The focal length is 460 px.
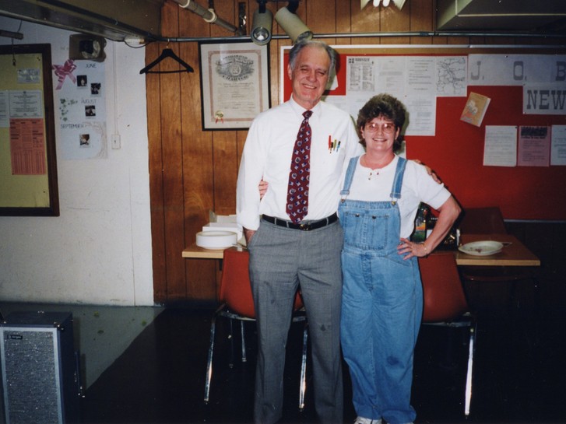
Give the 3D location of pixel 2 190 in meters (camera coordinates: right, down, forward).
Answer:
(-2.61, -0.20, 4.30)

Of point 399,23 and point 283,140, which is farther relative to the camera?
point 399,23

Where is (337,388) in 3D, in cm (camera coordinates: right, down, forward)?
(26, 85, 221)

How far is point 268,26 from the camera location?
11.1ft

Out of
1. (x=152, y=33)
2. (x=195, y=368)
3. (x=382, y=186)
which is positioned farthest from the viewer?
(x=152, y=33)

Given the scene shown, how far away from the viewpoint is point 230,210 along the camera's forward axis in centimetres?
412

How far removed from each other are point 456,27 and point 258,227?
2.64 meters

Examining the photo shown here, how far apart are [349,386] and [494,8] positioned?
2704 mm

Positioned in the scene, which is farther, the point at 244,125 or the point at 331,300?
the point at 244,125

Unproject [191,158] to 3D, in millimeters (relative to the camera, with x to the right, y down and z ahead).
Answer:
(-818, -479, 4117)

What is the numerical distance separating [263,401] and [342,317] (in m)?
0.56

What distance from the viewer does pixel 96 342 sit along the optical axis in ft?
11.5

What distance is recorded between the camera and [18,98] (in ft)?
13.7

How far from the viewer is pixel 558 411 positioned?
2523 millimetres

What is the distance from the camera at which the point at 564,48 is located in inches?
149

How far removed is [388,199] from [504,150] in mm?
2313

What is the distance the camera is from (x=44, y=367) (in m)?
1.98

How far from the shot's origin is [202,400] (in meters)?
2.69

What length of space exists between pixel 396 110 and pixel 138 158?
273 centimetres

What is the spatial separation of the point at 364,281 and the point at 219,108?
2437 millimetres

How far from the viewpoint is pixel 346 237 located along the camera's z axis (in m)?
2.18

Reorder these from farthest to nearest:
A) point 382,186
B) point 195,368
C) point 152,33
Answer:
point 152,33 > point 195,368 > point 382,186
